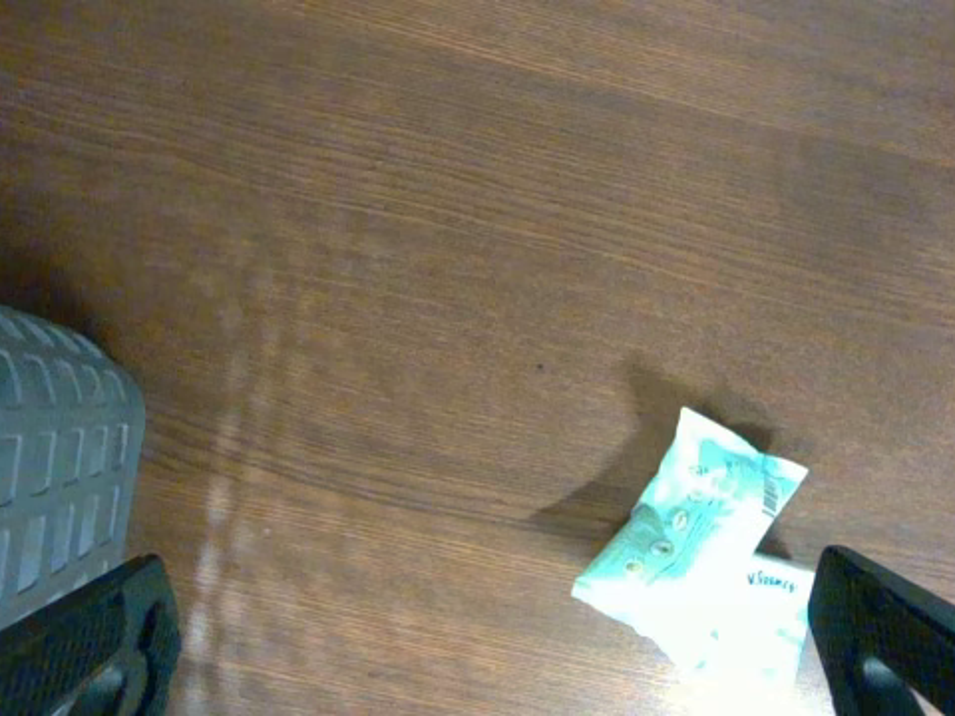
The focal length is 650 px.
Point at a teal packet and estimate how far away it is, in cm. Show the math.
Location: (665, 577)
Edges: (669, 652), (788, 462)
Size in pixels = √((788 − 669)² + (652 − 462)²) = 224 px
True size ≈ 12.4 cm
Depth = focal length × true size ÷ size in pixels = 650 × 12.4 ÷ 224 = 36.0 cm
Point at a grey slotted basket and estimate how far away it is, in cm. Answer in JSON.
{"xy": [2, 414], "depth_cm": 22.4}
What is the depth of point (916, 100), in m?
0.40
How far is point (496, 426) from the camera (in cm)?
37.6
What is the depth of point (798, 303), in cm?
39.1
